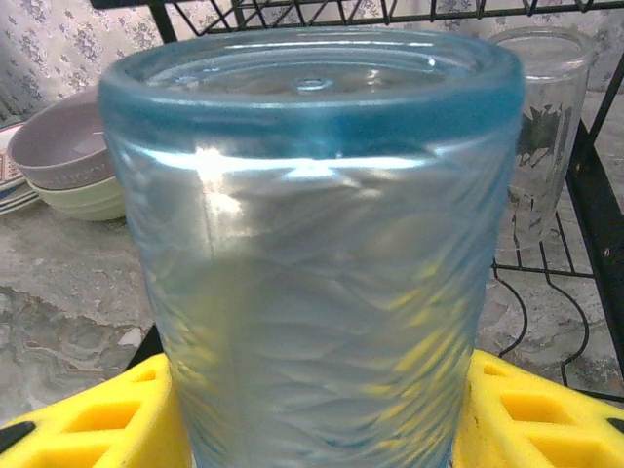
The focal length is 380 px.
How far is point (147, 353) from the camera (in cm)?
23.5
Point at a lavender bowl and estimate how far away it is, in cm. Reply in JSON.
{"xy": [68, 146], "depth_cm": 44.4}
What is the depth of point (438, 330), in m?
0.067
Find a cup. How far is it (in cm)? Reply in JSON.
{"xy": [312, 264], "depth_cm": 5.8}
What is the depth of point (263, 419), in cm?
6.8
